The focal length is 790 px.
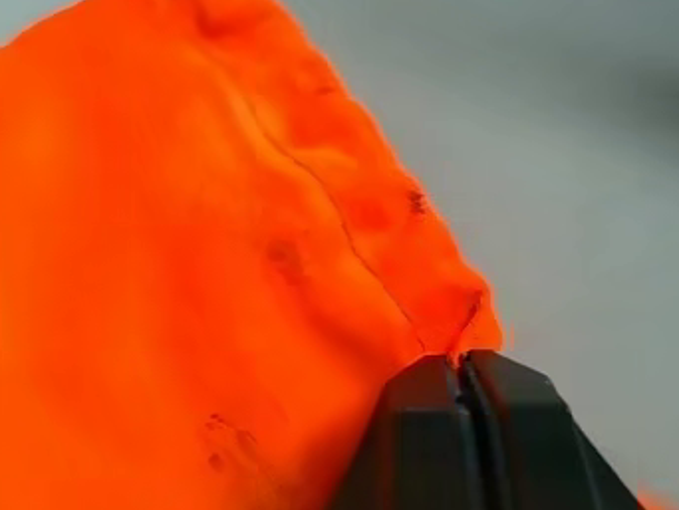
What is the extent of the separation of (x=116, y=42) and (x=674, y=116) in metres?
0.095

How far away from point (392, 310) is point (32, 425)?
0.152 feet

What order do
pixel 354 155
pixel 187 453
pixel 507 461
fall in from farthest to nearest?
pixel 354 155
pixel 187 453
pixel 507 461

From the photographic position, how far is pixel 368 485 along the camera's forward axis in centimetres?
6.8

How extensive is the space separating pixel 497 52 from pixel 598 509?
0.102 meters

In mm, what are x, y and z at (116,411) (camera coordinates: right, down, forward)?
(-27, 19, 95)

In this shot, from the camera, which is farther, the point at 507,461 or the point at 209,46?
the point at 209,46

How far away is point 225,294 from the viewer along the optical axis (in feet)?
0.341

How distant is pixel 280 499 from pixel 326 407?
0.013 metres

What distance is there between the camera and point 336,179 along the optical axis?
0.114m

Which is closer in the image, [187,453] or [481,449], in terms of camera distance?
[481,449]

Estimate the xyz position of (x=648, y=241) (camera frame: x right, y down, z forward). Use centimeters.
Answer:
(5.0, -0.2, 12.4)

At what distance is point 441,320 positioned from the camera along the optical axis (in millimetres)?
104

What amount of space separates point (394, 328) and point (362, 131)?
3.5 centimetres

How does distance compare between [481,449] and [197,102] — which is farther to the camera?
[197,102]

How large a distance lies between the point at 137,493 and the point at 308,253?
3.8 centimetres

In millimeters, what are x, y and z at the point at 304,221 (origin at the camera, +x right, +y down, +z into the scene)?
(-5, -4, 108)

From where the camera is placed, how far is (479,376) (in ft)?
0.287

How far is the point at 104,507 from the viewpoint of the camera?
87mm

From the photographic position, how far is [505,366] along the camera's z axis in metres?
0.090

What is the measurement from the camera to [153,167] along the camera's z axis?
0.379ft

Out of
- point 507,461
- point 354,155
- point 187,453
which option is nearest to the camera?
point 507,461

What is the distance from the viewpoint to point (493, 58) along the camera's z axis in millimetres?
145
